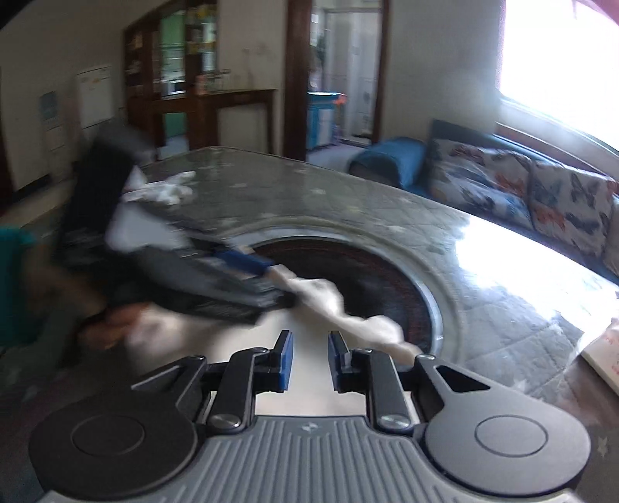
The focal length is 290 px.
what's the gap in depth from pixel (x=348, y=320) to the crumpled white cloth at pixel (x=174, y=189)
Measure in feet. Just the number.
0.7
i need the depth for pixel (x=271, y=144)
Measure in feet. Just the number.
7.6
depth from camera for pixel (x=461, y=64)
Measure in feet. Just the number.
4.2
